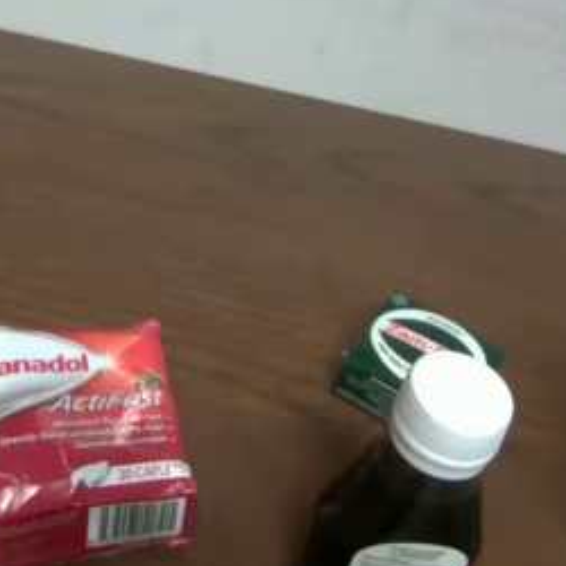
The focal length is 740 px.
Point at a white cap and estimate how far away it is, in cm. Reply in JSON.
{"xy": [453, 399], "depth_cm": 19.4}
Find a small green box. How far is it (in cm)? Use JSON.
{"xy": [408, 331], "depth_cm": 34.8}
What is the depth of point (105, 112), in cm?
51.5
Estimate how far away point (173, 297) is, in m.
0.371
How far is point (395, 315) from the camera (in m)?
0.356
